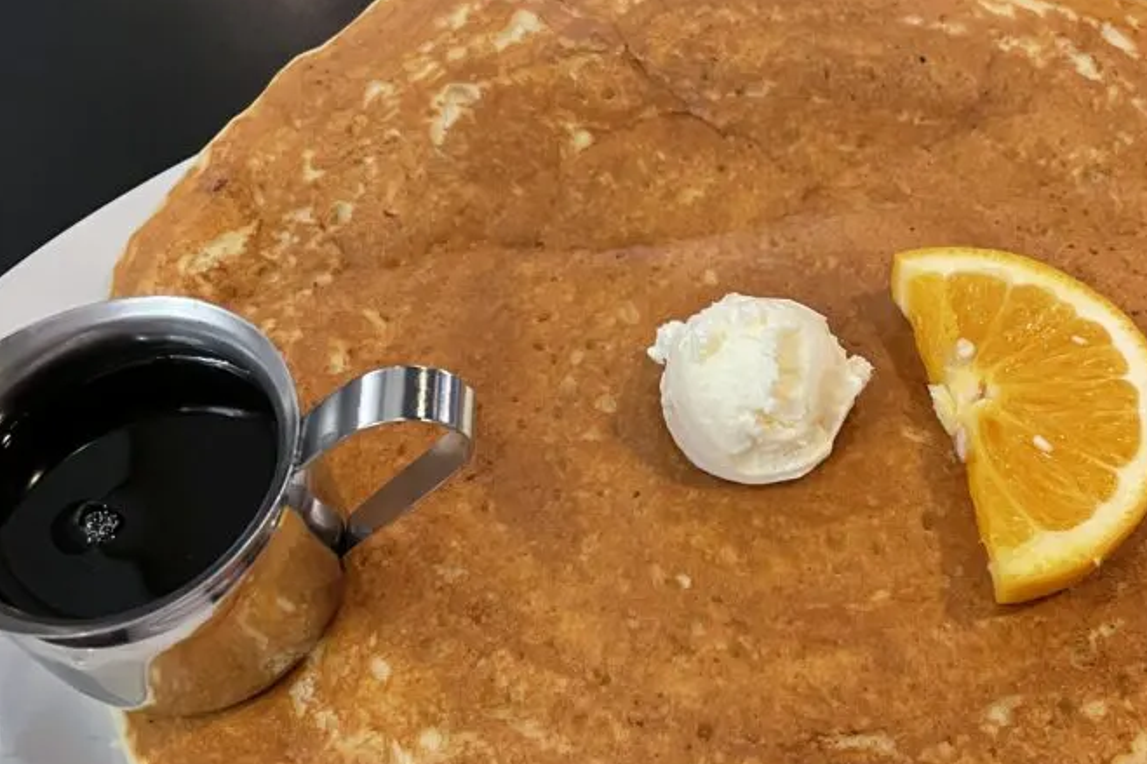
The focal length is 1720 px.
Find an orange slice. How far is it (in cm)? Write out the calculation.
Position in the image: (1036, 409)
Opposite edges: (972, 249), (1100, 562)
Apparent size = √((1100 - 972)² + (562 - 249)²) = 338 px
Actual size ≈ 6.5 cm
Distance from the camera = focal length × actual size / apparent size = 1720 × 6.5 / 338 = 33.1 cm
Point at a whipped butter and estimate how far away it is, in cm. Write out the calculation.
Position in the image: (756, 388)
Opposite edges: (646, 354), (853, 404)
Apparent size = √((853 - 646)² + (404 - 354)²) = 213 px
Actual size ≈ 4.1 cm
Distance from the camera = focal length × actual size / apparent size = 1720 × 4.1 / 213 = 33.1 cm
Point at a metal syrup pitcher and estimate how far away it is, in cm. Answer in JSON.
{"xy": [122, 533], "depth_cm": 30.3}
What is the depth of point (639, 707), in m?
0.321
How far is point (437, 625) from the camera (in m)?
0.330
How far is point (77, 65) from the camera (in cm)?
48.6
